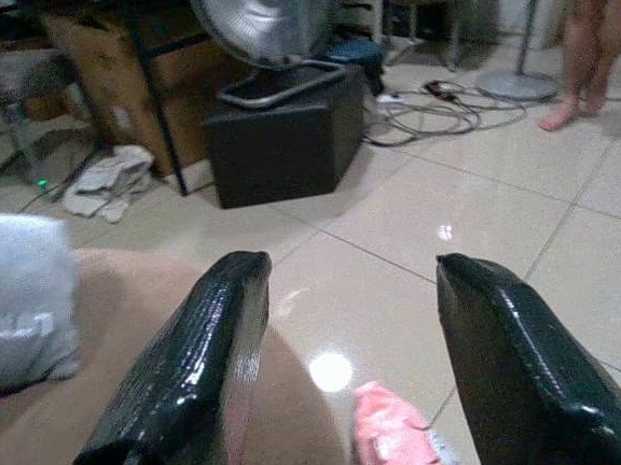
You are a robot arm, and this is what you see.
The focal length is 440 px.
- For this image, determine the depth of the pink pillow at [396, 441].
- Around 462 millimetres
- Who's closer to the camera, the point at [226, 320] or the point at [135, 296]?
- The point at [226, 320]
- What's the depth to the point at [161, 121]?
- Around 1342 millimetres
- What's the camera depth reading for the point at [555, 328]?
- Around 68 millimetres
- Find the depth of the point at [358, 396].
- Around 527 millimetres
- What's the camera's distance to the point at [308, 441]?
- Around 453 millimetres
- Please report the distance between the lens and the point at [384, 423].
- Around 480 millimetres
